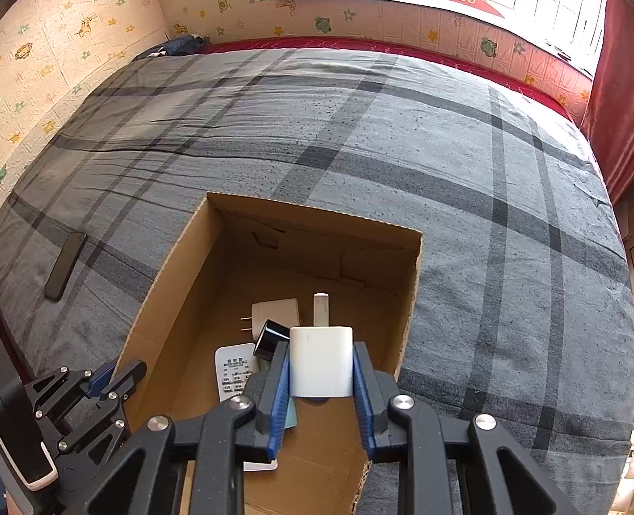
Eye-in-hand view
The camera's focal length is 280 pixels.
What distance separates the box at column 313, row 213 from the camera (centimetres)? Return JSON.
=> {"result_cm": 24}
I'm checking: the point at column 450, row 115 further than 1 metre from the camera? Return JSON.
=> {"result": false}
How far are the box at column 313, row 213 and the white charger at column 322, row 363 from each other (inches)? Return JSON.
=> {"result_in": 6}
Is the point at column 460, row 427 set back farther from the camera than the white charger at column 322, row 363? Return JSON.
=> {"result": false}
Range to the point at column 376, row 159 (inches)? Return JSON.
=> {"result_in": 17}
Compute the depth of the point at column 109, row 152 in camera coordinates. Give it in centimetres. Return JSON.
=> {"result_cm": 57}
